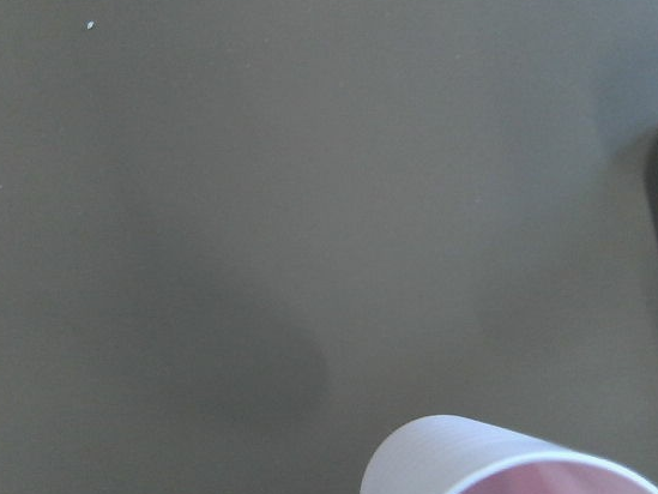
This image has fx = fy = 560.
The camera sees point [465, 198] at a depth of 284mm.
Measured point to point, point [173, 56] and point [544, 176] are 198mm apart.
The scene depth at point [173, 56] is 279mm.
The camera is separated from point [379, 46] by 286mm.
Point [590, 431] is at a depth of 280mm.
